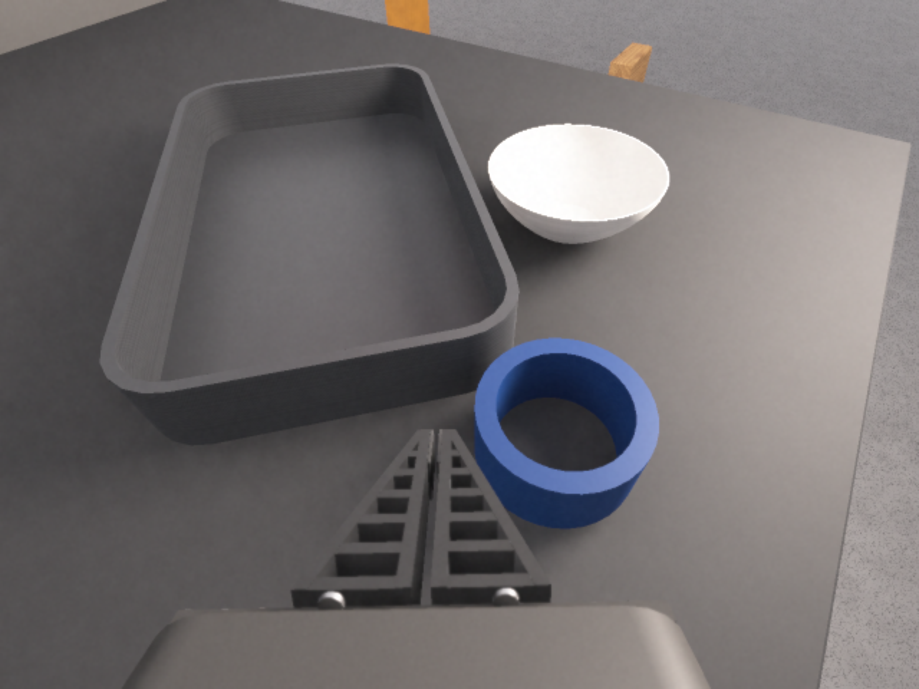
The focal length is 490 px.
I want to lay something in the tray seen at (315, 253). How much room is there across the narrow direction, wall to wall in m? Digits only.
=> 0.239
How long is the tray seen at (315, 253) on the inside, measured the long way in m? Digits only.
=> 0.394
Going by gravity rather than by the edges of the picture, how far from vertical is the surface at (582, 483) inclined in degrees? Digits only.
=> 90
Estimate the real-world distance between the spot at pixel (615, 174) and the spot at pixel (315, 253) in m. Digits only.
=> 0.278
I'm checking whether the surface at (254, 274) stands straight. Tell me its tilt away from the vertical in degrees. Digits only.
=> 90
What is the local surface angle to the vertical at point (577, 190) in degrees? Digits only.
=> 49
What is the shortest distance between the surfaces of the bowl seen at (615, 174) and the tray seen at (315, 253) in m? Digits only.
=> 0.014
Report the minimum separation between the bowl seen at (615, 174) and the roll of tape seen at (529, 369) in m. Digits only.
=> 0.107
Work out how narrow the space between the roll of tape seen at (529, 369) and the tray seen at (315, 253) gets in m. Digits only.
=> 0.013
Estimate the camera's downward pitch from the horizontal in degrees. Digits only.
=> 50
